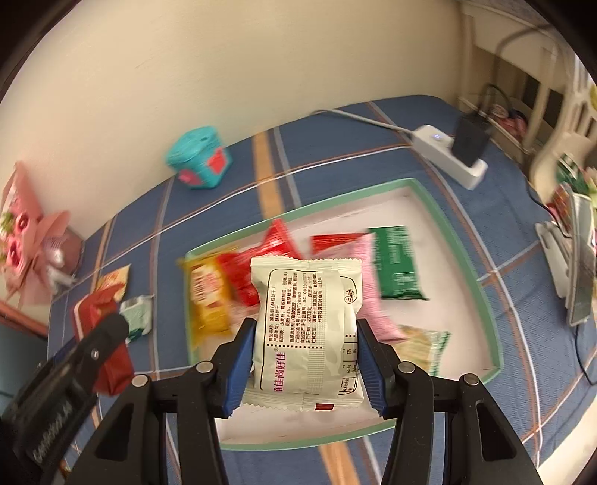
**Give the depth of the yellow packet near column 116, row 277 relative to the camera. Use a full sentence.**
From where the picture was taken, the yellow packet near column 116, row 277 is about 287 mm away.

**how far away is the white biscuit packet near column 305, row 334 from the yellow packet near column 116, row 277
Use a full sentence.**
The straight-line distance between the yellow packet near column 116, row 277 and the white biscuit packet near column 305, row 334 is 357 mm.

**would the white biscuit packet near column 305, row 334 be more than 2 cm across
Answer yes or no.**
yes

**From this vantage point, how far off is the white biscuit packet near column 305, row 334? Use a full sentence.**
The range from the camera to the white biscuit packet near column 305, row 334 is 105 mm.

